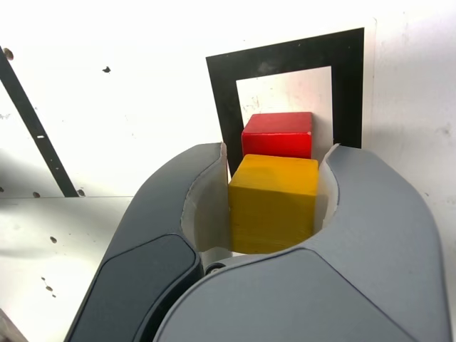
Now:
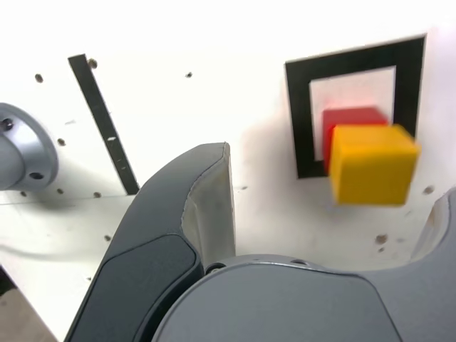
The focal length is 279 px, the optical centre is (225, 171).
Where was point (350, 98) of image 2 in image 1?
[283, 102]
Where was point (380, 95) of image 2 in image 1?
[318, 99]
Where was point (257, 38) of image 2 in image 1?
[174, 30]
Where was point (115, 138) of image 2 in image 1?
[44, 136]
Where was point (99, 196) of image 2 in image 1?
[38, 196]
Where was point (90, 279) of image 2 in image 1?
[46, 279]
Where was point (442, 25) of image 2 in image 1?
[382, 17]
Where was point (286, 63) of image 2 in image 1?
[207, 58]
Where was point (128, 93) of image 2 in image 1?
[49, 89]
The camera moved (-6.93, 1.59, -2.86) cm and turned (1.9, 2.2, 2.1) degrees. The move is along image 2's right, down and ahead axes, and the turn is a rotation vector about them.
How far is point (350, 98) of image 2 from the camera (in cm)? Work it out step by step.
Same point in image 1: (283, 102)
Lens distortion: small
With the camera's turn undone = (283, 102) rotated by (-1.9, -2.2, -2.1) degrees = (269, 110)
Shift in x = 269 - 350 = -81 px
Pixels from centre = 269 - 225 = 44 px
Depth = (focal length * move right - pixels from centre * move ahead) / shift = (279 * (-6.93) - 44 * (-2.86)) / (-81) = (-1933.47 - (-125.84)) / (-81) = -1807.63 / (-81) = 22.3 cm
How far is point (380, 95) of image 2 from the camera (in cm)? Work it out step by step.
Same point in image 1: (318, 99)
Lens distortion: small
With the camera's turn undone = (318, 99) rotated by (-1.9, -2.2, -2.1) degrees = (303, 106)
Shift in x = 303 - 380 = -77 px
Pixels from centre = 303 - 225 = 78 px
Depth = (focal length * move right - pixels from centre * move ahead) / shift = (279 * (-6.93) - 78 * (-2.86)) / (-77) = (-1933.47 - (-223.08)) / (-77) = -1710.39 / (-77) = 22.2 cm
